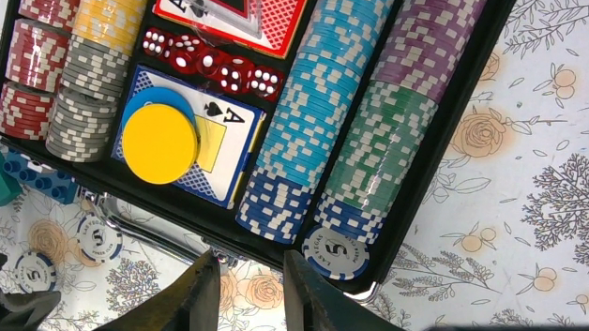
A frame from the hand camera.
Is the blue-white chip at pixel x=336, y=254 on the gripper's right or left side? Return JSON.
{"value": "right"}

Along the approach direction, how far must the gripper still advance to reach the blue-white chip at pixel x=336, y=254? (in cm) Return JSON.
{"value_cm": 5.3}

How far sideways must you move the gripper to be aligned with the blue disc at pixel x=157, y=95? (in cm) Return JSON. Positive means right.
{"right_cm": -6.0}

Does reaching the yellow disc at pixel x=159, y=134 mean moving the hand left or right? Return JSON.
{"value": "left"}

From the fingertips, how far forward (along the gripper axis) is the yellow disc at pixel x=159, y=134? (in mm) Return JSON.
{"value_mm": 116}

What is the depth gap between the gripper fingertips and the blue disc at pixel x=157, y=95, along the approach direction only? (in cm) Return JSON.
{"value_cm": 13.8}

